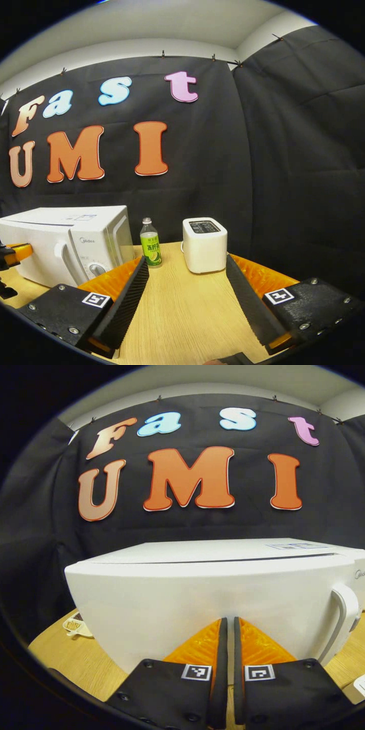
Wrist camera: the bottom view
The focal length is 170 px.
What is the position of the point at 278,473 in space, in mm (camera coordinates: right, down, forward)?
(406, -392, 567)

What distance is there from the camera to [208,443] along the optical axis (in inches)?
23.26

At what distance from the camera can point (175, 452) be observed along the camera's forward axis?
2.003 ft

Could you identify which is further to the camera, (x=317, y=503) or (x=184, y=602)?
(x=317, y=503)

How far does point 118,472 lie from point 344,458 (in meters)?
1.287

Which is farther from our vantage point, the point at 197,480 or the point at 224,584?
the point at 197,480

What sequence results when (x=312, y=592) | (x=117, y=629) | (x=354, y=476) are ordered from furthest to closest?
(x=354, y=476) > (x=117, y=629) > (x=312, y=592)

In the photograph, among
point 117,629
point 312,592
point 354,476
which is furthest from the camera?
point 354,476

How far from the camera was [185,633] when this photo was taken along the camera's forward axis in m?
0.135

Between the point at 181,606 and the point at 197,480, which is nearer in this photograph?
the point at 181,606

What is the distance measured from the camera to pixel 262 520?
1.988 ft

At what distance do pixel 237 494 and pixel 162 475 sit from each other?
1.084 ft

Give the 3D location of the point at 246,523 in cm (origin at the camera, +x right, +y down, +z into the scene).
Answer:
(25.8, -11.5, 61.9)

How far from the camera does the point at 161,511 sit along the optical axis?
25.68 inches

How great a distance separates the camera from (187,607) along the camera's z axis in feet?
0.440

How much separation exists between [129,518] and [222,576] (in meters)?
0.631

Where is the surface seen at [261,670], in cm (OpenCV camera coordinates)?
(3.4, 7.2, 5.3)

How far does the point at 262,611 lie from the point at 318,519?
2.450ft

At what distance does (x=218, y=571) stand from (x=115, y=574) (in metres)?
0.097

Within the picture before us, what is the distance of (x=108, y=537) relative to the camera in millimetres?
701

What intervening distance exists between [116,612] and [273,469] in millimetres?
788

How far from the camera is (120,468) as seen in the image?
0.648m

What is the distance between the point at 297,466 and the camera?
0.548 m
